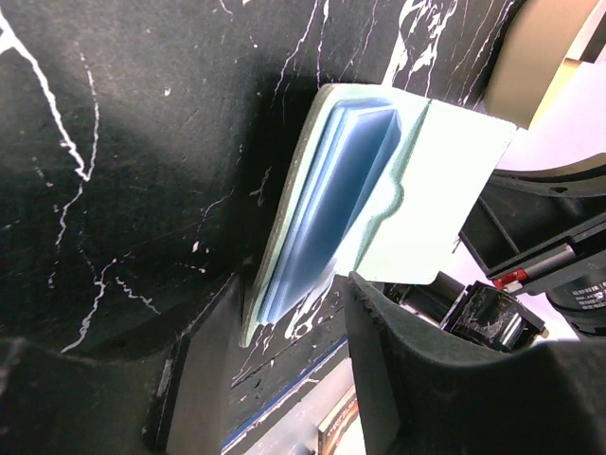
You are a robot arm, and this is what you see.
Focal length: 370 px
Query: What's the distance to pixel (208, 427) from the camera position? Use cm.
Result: 9.8cm.
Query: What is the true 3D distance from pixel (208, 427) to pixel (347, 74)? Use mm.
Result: 125mm.
